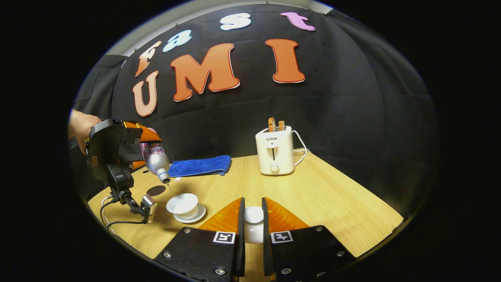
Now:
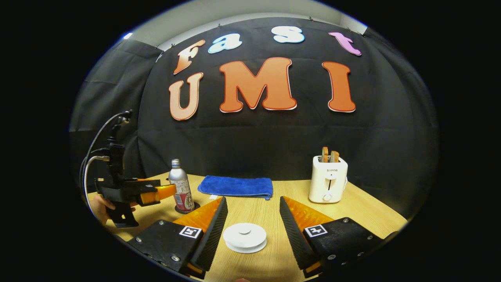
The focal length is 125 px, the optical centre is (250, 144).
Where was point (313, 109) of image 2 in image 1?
[258, 84]
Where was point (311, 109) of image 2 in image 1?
[256, 84]
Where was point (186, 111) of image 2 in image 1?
[149, 107]
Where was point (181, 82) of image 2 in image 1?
[142, 82]
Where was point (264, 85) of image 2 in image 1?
[208, 70]
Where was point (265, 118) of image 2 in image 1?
[213, 100]
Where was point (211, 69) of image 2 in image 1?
[164, 65]
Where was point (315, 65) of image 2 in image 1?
[259, 44]
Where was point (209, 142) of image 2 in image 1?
[171, 131]
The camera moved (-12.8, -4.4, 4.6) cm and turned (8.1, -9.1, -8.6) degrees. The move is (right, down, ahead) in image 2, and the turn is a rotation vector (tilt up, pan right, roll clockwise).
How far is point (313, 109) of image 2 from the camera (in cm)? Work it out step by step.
Match in image 1: (258, 84)
Lens distortion: too large to triangulate
Depth by eye ~ 50.0 cm
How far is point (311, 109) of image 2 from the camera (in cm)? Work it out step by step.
Match in image 1: (256, 84)
Lens distortion: too large to triangulate
Depth by eye ~ 50.2 cm
